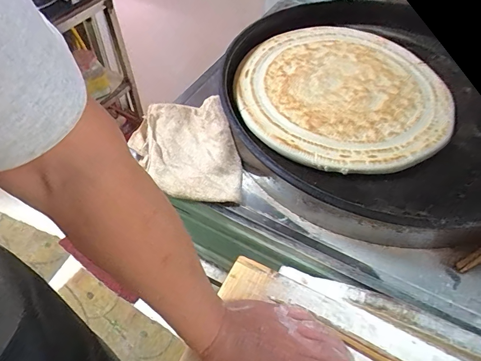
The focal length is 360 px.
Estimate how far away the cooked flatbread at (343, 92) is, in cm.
62.0
